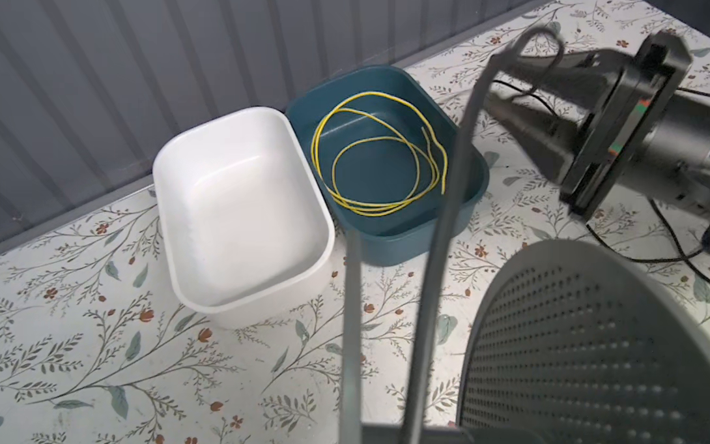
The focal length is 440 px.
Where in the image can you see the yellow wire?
(369,204)

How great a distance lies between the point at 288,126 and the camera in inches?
20.29

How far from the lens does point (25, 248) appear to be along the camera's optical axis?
0.534m

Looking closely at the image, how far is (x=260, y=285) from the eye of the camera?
47.3cm

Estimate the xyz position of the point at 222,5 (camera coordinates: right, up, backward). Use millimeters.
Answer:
(-156, 232, -544)

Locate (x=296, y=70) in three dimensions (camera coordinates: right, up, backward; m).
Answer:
(-0.083, 0.195, -0.645)

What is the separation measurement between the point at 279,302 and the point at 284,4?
1.190 feet

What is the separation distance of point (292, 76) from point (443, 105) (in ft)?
0.712

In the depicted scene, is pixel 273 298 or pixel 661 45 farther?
pixel 273 298

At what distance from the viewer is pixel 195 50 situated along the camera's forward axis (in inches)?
21.93

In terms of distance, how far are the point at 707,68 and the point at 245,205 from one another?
633mm

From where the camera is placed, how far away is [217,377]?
1.367 ft

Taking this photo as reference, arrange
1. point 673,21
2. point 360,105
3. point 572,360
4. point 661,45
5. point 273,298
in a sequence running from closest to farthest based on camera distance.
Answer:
point 572,360 → point 661,45 → point 273,298 → point 360,105 → point 673,21

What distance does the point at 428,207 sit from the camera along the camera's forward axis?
517 millimetres

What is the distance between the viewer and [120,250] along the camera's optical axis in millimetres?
521

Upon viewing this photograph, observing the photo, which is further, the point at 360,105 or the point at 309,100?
the point at 360,105

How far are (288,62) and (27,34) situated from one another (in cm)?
29.5

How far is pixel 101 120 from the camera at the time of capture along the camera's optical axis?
0.549 metres
